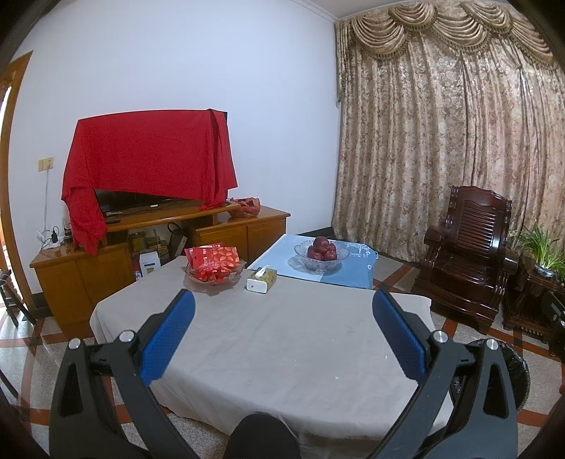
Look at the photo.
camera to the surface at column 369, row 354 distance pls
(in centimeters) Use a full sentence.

In camera coordinates, the surface at column 369, row 354 has a depth of 52.2 centimeters.

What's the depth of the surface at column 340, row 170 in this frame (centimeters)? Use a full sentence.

The depth of the surface at column 340, row 170 is 282.9 centimeters.

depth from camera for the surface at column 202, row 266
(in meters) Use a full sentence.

The surface at column 202, row 266 sits 0.840 meters from the camera.

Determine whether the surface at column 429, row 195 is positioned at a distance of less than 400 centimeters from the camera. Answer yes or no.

Yes

